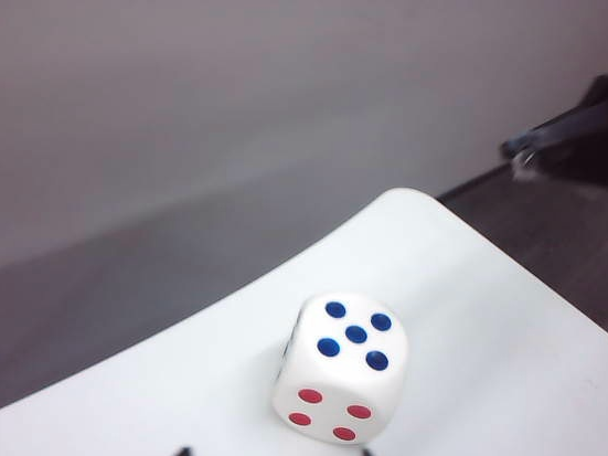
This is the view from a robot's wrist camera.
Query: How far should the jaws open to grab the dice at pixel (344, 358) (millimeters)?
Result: Around 82mm across.
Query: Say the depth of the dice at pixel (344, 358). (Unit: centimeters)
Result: I'd estimate 32cm.
